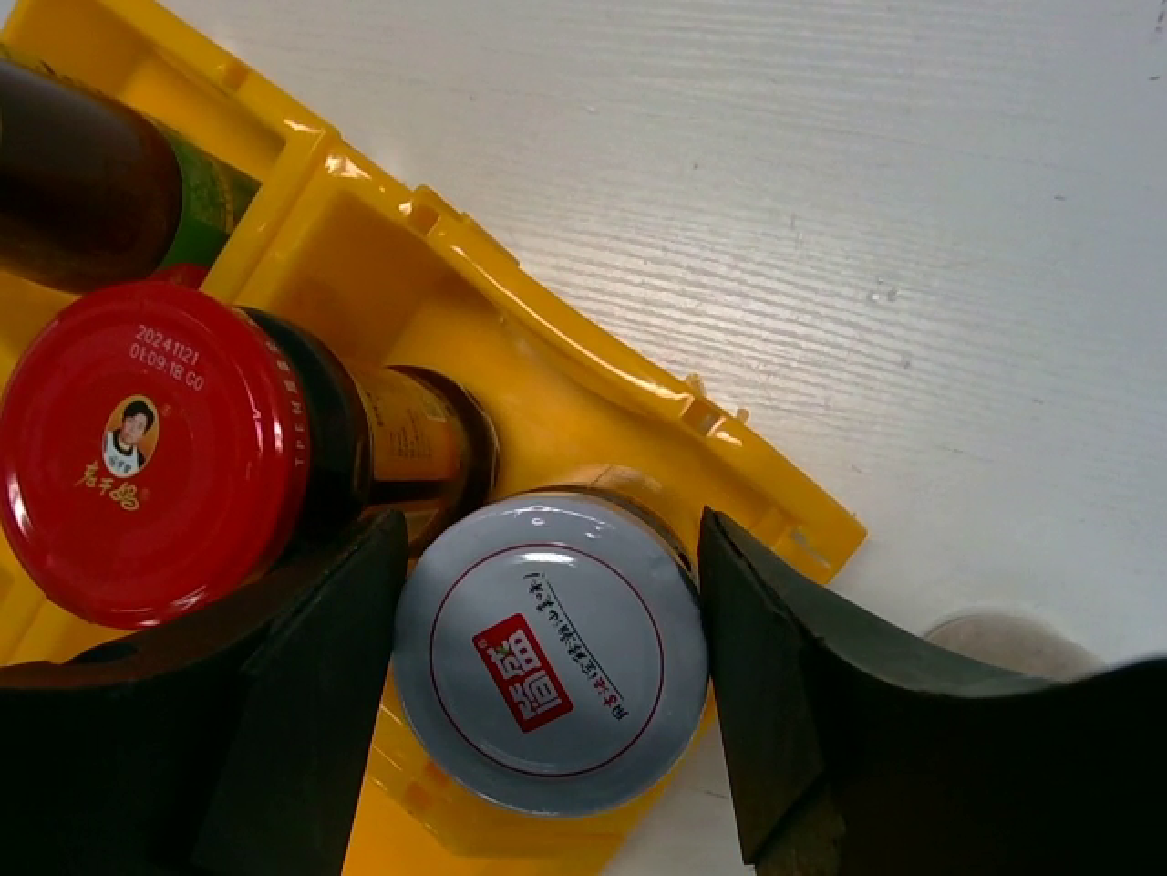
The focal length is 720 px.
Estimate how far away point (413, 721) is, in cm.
12.8
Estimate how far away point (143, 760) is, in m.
0.06
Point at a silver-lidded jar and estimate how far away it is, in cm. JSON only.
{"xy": [549, 648], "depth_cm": 12.3}
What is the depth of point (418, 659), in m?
0.13
